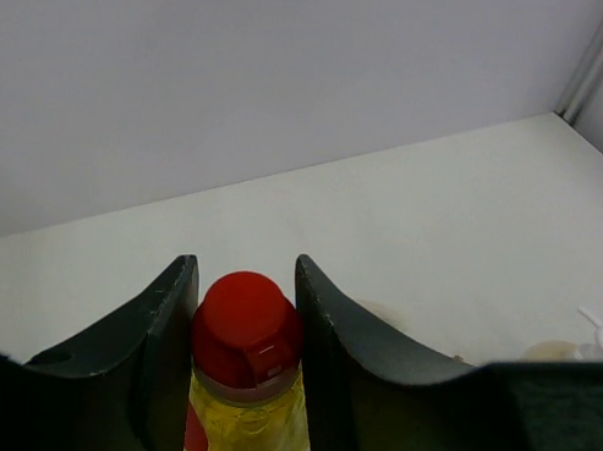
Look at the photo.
1. what's the real distance the yellow bottle seen at (247, 430) to the red cap seen at (247, 330)
1.6 inches
2. What would you say the width of the red cap is?
1.1 inches
3. I'd like the distance from the camera to the red cap.
4.4 inches
